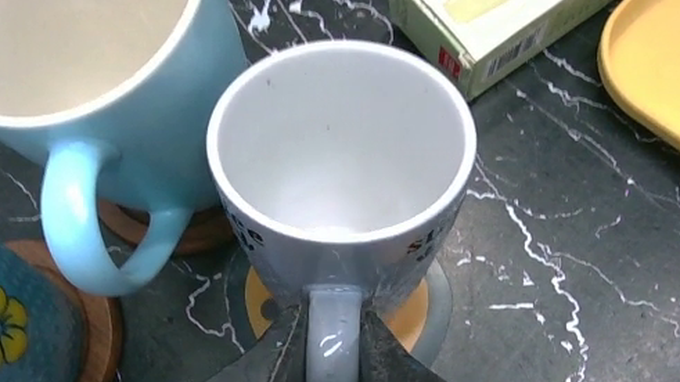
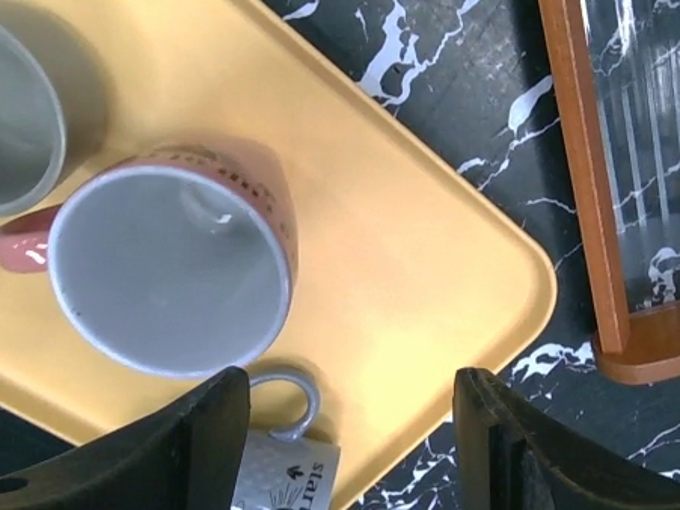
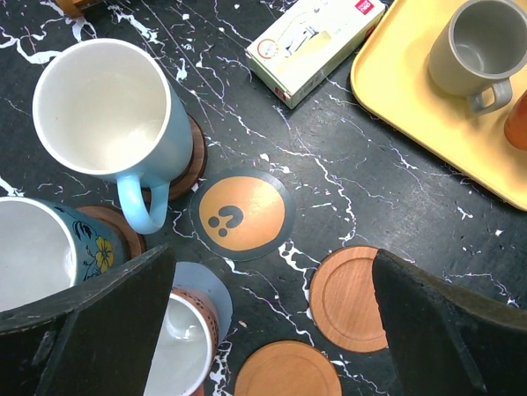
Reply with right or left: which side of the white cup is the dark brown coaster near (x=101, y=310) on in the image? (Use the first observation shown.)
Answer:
Left.
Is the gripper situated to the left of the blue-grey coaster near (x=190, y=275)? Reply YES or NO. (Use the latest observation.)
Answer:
NO.
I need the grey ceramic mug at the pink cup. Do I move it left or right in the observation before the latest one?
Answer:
Right.
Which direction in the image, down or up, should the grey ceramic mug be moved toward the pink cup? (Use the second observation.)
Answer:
Down.
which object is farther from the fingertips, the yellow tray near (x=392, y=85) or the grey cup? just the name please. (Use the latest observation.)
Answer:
The grey cup.
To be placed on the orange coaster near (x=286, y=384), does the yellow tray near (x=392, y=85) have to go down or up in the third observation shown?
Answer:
Down.
